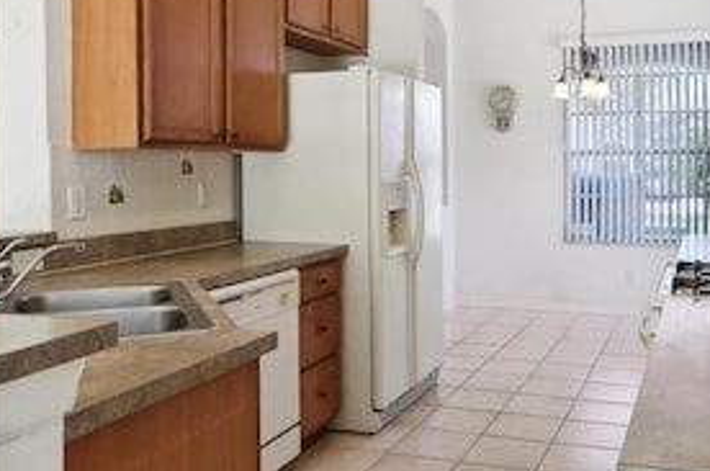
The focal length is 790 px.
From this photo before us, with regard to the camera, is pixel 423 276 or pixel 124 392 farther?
pixel 423 276

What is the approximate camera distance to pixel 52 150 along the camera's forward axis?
2931 millimetres

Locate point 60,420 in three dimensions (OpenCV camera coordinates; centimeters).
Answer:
(-33, 21, 99)

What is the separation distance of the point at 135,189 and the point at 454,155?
4.19 meters

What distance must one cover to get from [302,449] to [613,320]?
11.9ft

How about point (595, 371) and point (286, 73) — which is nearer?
point (286, 73)

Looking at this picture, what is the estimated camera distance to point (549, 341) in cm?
568

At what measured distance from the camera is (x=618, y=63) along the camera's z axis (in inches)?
256

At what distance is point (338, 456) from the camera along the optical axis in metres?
3.59

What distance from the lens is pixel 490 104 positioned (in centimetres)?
697

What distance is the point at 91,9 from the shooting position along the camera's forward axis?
2916 millimetres

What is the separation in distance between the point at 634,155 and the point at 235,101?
4.23m

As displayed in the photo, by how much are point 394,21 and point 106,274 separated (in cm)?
237

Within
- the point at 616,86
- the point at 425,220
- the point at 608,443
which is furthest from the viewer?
the point at 616,86

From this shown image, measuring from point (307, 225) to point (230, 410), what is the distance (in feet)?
7.40

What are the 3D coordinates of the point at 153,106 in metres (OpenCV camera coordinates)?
(-0.71, -0.47, 2.95)

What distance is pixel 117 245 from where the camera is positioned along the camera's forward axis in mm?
3259

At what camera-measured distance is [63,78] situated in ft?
9.64

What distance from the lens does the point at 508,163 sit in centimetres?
696

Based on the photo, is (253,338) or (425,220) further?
(425,220)

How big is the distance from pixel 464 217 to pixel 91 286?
4.92 m

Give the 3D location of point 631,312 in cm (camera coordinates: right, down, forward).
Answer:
(236, 65, 650)

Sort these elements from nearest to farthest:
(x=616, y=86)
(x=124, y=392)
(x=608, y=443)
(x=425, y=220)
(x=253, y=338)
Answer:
(x=124, y=392) → (x=253, y=338) → (x=608, y=443) → (x=425, y=220) → (x=616, y=86)
